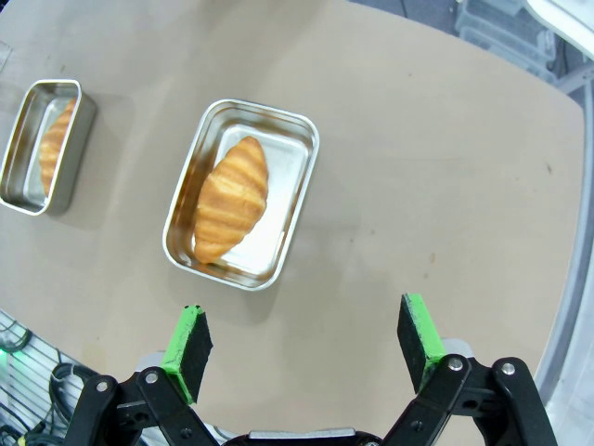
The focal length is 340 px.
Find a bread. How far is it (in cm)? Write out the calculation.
Pixel: (234, 192)
Edges: (194, 243), (265, 160)
Span in the image = √((265 - 194)² + (243 - 160)²) = 109 px
Real span ≈ 11.7 cm
Distance = focal length · real span / span in the image = 340 · 11.7 / 109 = 36.5 cm
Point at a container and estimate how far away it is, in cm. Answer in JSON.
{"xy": [288, 135], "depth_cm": 38.2}
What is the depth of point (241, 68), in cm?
39.2
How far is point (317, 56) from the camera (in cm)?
39.0
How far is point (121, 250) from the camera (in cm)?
38.7
